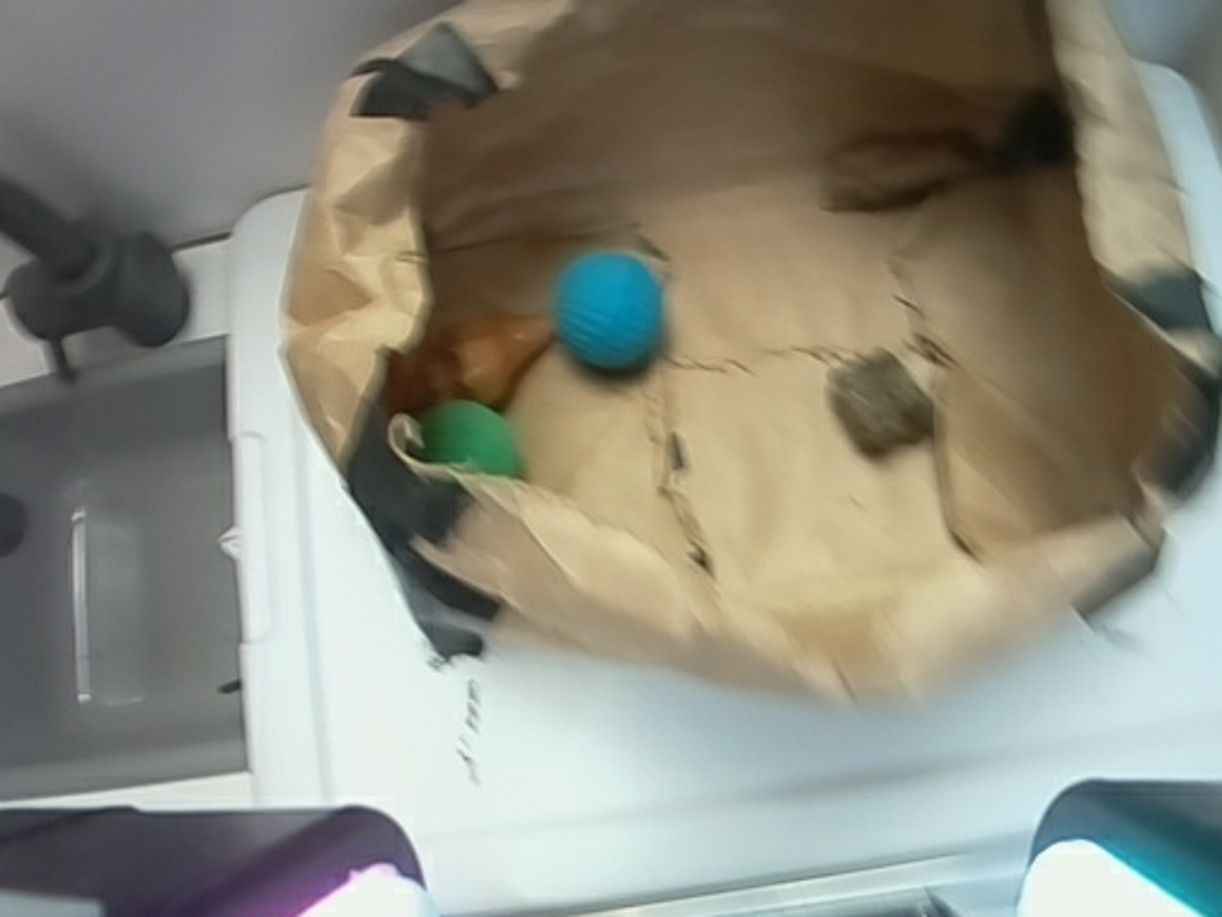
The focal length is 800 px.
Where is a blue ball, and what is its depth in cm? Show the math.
Pixel: (611, 296)
Opposite edges: (608, 252), (608, 371)
Size in the image = 371 − 252 = 119 px
True size ≈ 4.1 cm
Distance = focal length × true size ÷ size in the image = 800 × 4.1 ÷ 119 = 27.6 cm
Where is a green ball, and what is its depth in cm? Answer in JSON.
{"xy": [465, 436], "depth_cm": 27.2}
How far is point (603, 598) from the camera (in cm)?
17.2
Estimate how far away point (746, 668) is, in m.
0.17
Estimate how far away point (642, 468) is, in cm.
29.9
